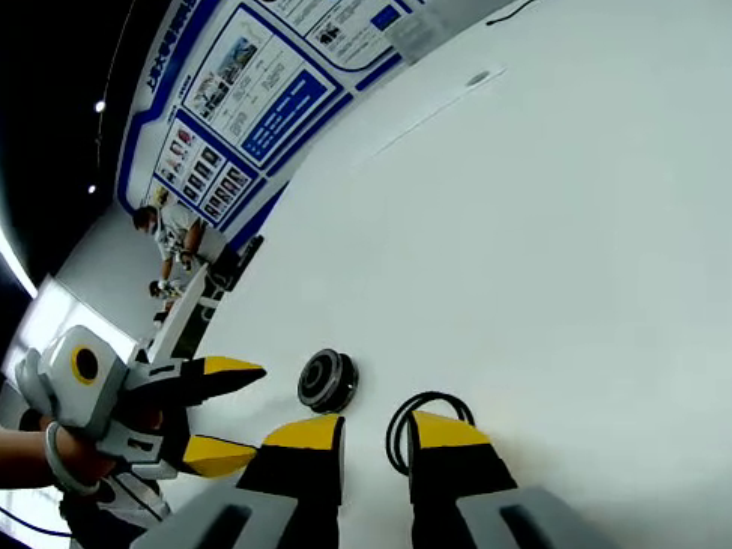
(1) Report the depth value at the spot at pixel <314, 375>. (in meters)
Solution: 0.199 m
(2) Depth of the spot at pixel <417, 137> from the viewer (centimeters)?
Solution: 38.2 cm
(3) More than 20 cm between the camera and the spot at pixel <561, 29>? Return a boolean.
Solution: true
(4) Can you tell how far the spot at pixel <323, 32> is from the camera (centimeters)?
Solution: 166.7 cm
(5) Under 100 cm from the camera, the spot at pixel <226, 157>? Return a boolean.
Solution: false
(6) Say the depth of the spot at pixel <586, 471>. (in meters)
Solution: 0.074 m
